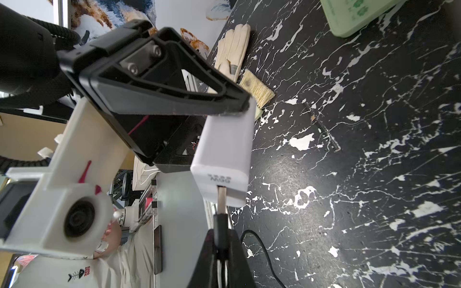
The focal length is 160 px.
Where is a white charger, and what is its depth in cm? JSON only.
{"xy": [220, 167], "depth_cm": 6.8}
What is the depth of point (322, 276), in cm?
21.9
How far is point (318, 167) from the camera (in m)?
0.242
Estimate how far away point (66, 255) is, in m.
0.080
